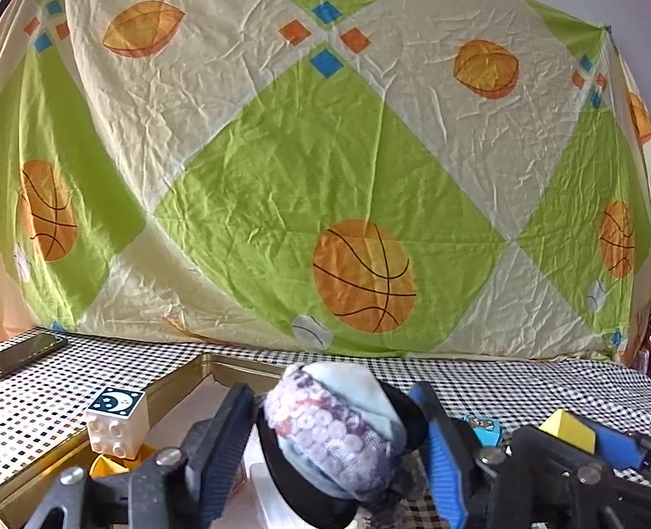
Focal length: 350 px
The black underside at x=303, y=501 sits 8.2 centimetres from the camera.
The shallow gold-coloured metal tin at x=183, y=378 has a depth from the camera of 31.0 centimetres.
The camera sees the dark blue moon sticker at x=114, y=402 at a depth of 17.6 centimetres.
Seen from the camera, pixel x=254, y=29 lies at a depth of 42.4 centimetres.
